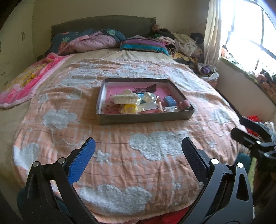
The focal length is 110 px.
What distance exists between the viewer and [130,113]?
0.973 ft

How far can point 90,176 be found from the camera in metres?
0.182

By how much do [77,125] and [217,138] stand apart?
17.75 inches

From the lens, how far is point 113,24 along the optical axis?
148.9 cm

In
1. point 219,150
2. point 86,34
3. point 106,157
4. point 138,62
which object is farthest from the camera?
point 86,34

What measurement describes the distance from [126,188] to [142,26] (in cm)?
229.7

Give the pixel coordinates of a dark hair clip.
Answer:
(145, 89)

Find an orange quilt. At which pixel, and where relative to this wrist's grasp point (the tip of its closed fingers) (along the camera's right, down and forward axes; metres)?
[120, 146], offset (-0.041, 0.054, 0.114)

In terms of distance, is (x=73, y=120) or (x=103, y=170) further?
(x=73, y=120)

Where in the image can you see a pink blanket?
(26, 82)

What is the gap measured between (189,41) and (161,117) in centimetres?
192.5

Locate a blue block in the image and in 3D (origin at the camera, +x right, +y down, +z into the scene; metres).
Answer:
(169, 100), at (0.113, -0.032, 0.360)

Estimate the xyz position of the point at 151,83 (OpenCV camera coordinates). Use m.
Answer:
(0.060, -0.121, 0.474)

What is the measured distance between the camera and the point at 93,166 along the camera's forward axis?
0.651 ft

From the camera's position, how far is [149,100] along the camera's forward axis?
35.6 centimetres

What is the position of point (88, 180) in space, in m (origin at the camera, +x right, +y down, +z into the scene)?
(-0.107, 0.153, 0.174)

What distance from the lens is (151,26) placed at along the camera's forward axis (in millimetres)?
1632

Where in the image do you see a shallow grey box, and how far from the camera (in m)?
(145,119), 0.294 m

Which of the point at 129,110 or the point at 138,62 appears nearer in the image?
the point at 129,110

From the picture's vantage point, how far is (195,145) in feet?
0.867

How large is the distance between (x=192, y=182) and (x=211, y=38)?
2.131m

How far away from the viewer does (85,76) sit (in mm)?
495
